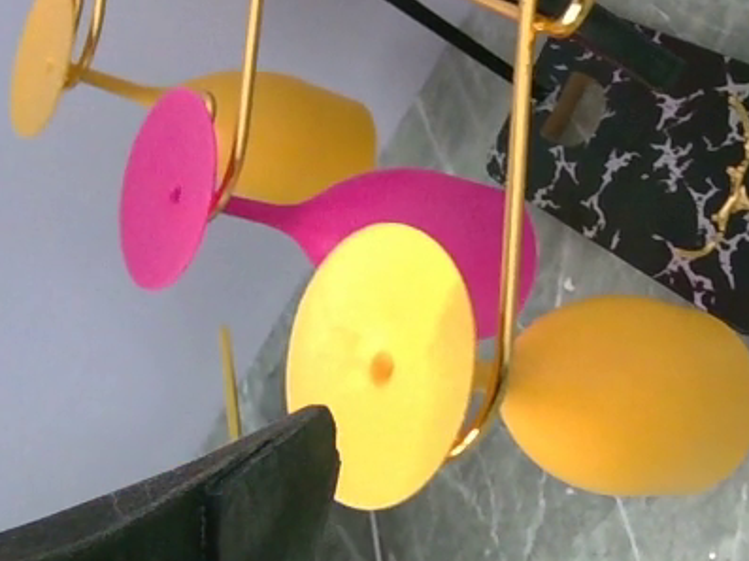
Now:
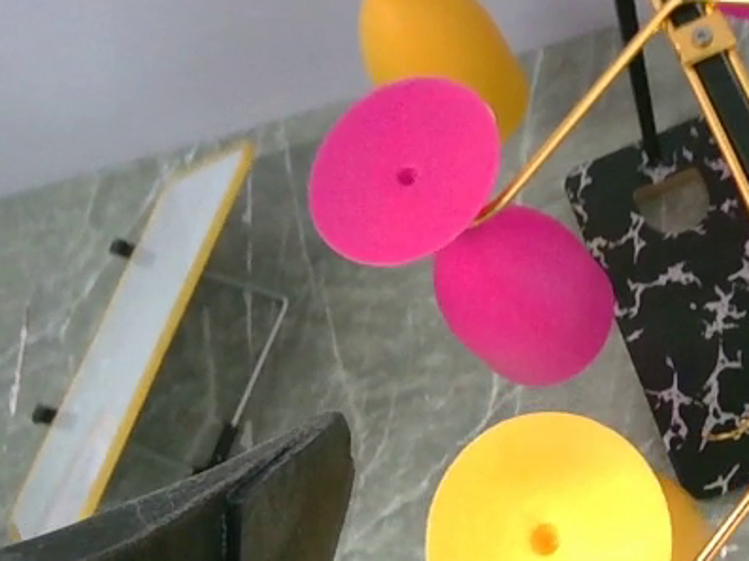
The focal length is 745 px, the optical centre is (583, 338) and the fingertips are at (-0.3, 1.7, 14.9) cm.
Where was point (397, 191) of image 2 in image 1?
[175, 210]
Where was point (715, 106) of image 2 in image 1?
out of view
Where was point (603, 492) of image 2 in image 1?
[400, 285]
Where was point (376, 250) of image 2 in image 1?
[177, 261]
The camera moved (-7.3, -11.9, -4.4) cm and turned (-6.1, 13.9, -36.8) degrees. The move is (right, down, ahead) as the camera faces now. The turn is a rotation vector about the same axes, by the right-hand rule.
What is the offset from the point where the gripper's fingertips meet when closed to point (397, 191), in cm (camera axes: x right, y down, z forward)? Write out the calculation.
In image 1: (175, 210)
Lens distortion: small
Corrected for the turn = (175, 210) rotated by (6.1, -13.9, 36.8) degrees = (120, -230)
Shift in y = -230 − 191 = -421 px
Pixels from centre = -230 − 338 = -568 px
Depth = (focal length × move down − pixels from centre × move ahead) / shift = (745 × (-11.9) − (-568) × (-4.4)) / (-421) = (-8865.5 − 2499.2) / (-421) = -11364.7 / (-421) = 27.0 cm
Right of the camera = (x − centre x) × depth / focal length = (397 − 583) × 27.0 / 745 = -6.7 cm
Down from the camera = (y − centre y) × depth / focal length = (191 − 338) × 27.0 / 745 = -5.3 cm
Offset = (right, down, depth) − fingertips = (-6.7, -5.3, 27.0) − (-0.3, 1.7, 14.9) = (-6.4, -7.0, 12.1) cm
Between the fingers? no
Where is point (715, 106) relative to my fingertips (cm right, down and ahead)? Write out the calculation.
In image 1: out of view, so can't triangulate
Depth by eye ≈ 25.4 cm
Right of the camera = (x − centre x) × depth / focal length = (715 − 583) × 25.4 / 745 = 4.5 cm
Down from the camera = (y − centre y) × depth / focal length = (106 − 338) × 25.4 / 745 = -7.9 cm
Offset = (right, down, depth) − fingertips = (4.5, -7.9, 25.4) − (-0.3, 1.7, 14.9) = (4.8, -9.6, 10.5) cm
Between the fingers? no
